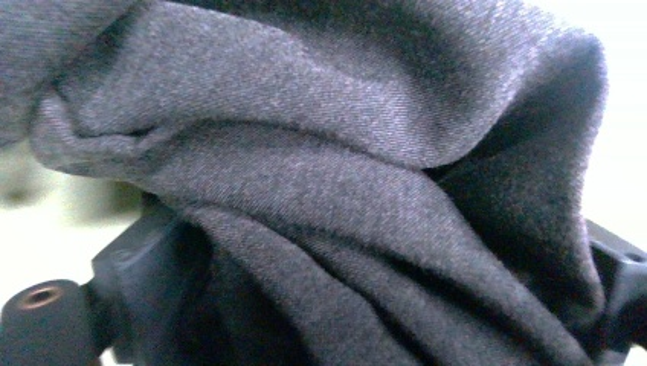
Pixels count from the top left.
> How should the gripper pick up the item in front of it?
Pinch a fold firmly, then lift slowly
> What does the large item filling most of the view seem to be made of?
It seems to be made of a soft woven fabric.
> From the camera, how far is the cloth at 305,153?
The camera is 66 millimetres from the cloth at 305,153.
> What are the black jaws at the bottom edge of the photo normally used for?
Gripping and holding things
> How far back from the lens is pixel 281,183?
That's 64 millimetres.
